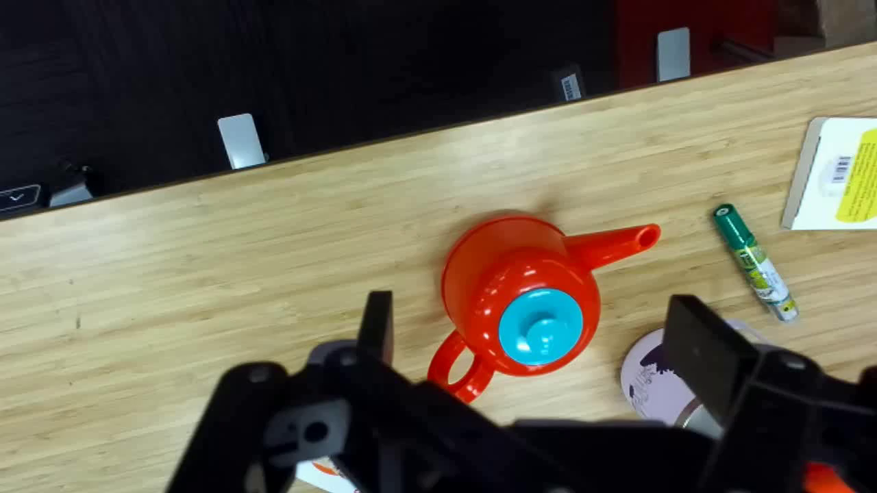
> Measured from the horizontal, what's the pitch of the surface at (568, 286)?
25°
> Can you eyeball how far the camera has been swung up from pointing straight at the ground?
22°
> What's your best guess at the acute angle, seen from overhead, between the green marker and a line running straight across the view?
50°
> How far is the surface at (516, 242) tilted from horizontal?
83°
